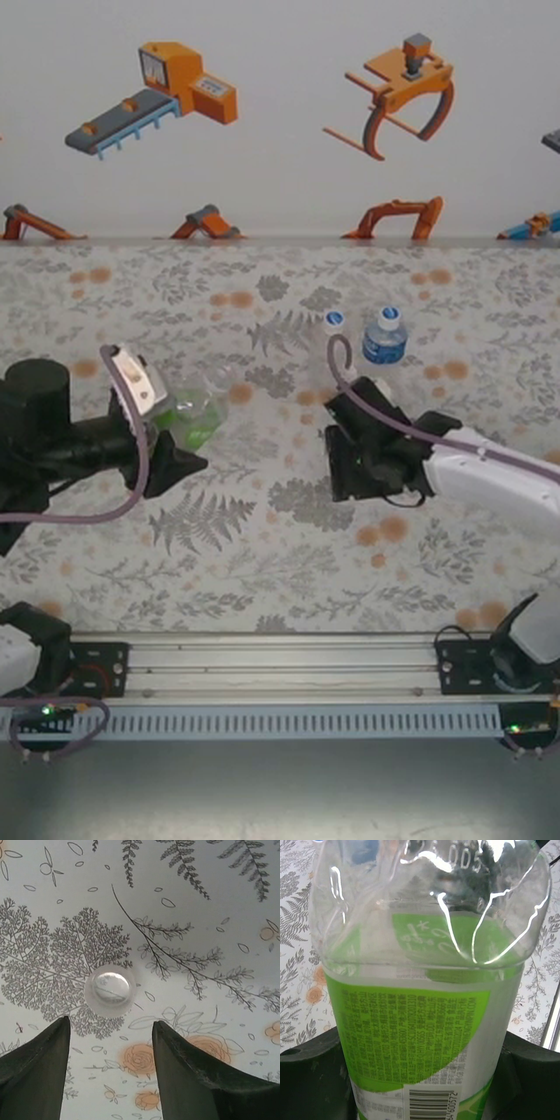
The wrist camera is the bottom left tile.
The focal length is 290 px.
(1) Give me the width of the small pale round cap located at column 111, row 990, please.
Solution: about 3 centimetres
